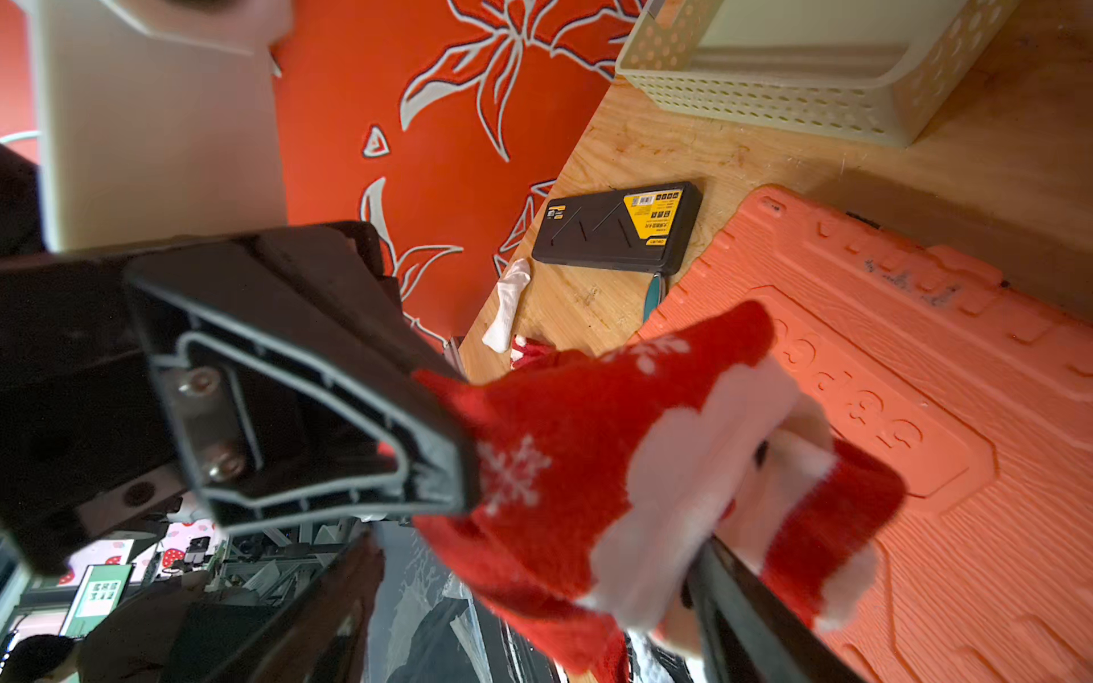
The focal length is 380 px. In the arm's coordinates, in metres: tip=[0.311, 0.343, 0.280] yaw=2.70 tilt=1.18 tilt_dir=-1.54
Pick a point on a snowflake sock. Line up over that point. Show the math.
Snowflake sock: at (620, 465)
Going straight down, the gripper lands at: (811, 558)
Offset right in the image ~ 0.030 m, after correcting for the viewing angle (in raw pixels, the point is left of the landing spot)
Offset up in the image ~ 0.014 m
Image right, in the arm's axes = (cos(yaw), sin(yaw)) = (cos(2.70), sin(2.70)) = (-0.904, 0.427)
Image up, in the arm's axes = (-sin(yaw), cos(yaw)) = (-0.427, -0.904)
Move = offset right * image right + offset up * image up = 0.030 * (-0.904, 0.427) + 0.014 * (-0.427, -0.904) = (-0.033, 0.000) m
New position = tip + move = (0.311, 0.343) + (-0.033, 0.000) = (0.278, 0.343) m
Length of the move = sqrt((-0.033)**2 + 0.000**2) = 0.033 m
Lined up to begin with (within 0.02 m)? 0.033 >= 0.02, so no
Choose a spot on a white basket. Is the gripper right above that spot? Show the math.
White basket: at (848, 89)
Going straight down, the gripper lands at: (811, 558)
Offset right in the image ~ 0.105 m
Offset up in the image ~ 0.243 m
Image right, in the arm's axes = (cos(yaw), sin(yaw)) = (cos(2.70), sin(2.70)) = (-0.904, 0.427)
Image up, in the arm's axes = (-sin(yaw), cos(yaw)) = (-0.427, -0.904)
Move = offset right * image right + offset up * image up = 0.105 * (-0.904, 0.427) + 0.243 * (-0.427, -0.904) = (-0.199, -0.175) m
New position = tip + move = (0.311, 0.343) + (-0.199, -0.175) = (0.112, 0.168) m
Length of the move = sqrt((-0.199)**2 + (-0.175)**2) = 0.265 m
Lined up (within 0.02 m)? 0.265 >= 0.02, so no
